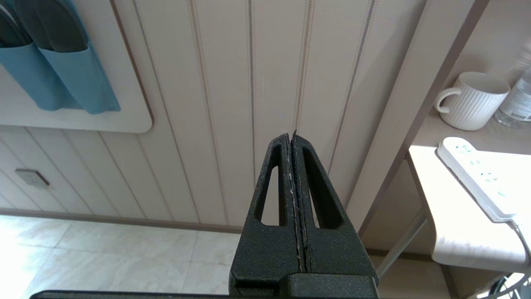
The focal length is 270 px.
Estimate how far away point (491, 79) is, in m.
0.55
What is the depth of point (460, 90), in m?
0.53
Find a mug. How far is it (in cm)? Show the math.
Pixel: (476, 94)
Opposite edges: (450, 125), (488, 74)
Span in pixels = √((488 - 450)² + (125 - 74)²) = 64 px
Real span ≈ 12.4 cm
Depth = focal length × real span / span in pixels = 270 × 12.4 / 64 = 52.3 cm
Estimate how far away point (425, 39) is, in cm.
47.9
